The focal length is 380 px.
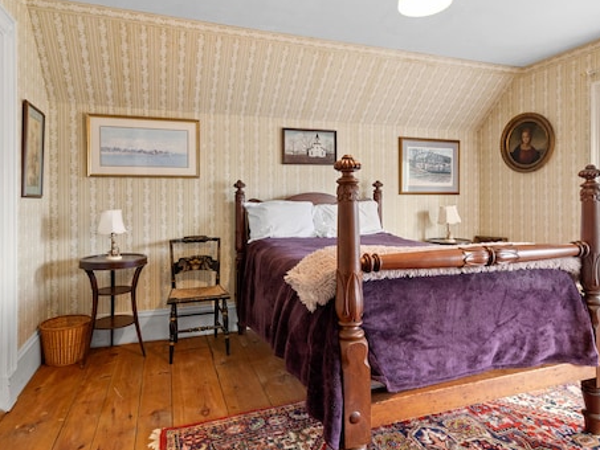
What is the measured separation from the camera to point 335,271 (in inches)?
61.6

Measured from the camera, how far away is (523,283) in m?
1.84

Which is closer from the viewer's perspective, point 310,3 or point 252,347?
point 310,3

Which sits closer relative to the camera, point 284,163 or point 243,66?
point 243,66

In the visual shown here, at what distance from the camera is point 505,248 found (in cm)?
174

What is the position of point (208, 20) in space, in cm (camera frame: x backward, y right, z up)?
(-282, -69, 155)

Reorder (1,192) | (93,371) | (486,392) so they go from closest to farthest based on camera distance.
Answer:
1. (486,392)
2. (1,192)
3. (93,371)

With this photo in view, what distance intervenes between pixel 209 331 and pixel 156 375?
0.88m

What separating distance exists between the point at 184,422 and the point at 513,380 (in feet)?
5.47

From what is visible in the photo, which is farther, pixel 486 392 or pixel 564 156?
pixel 564 156

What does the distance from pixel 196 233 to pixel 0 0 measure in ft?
6.93

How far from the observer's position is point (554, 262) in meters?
1.92

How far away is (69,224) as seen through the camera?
321 centimetres

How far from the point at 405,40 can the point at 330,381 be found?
285 centimetres

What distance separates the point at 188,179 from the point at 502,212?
3.35m

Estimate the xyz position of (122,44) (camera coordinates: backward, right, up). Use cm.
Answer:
(-287, -136, 139)

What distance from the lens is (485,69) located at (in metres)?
3.74

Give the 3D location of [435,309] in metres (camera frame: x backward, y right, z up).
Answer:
(-1.67, 0.58, -0.36)

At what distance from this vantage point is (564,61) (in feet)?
11.2

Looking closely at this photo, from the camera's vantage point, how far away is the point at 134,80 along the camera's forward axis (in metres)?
3.12

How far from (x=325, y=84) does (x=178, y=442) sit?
2995mm

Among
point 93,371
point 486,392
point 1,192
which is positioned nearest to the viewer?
point 486,392

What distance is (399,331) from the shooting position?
162 centimetres
